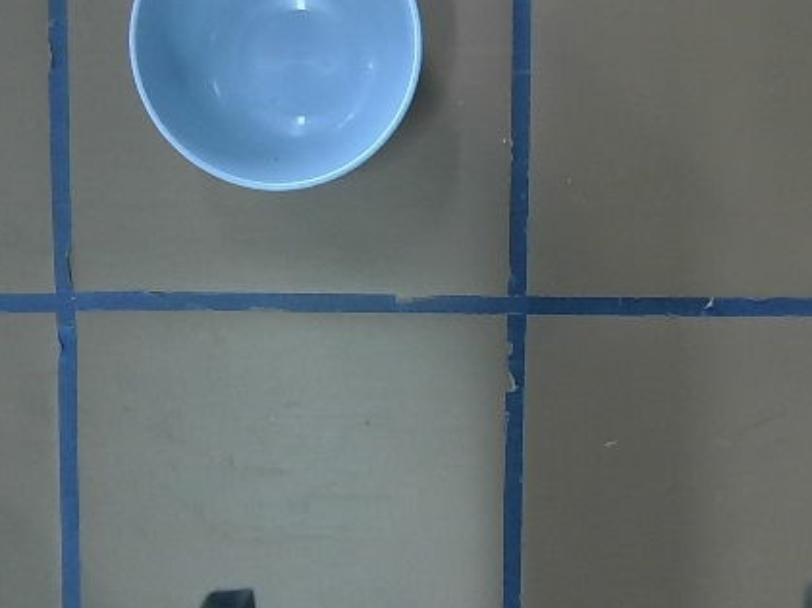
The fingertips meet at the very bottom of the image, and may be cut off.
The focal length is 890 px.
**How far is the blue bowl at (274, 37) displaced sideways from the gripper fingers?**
Left by 106 millimeters

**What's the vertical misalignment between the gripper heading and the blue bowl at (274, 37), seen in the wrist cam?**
Up by 149 millimeters

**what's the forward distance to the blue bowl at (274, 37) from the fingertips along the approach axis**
313 millimeters

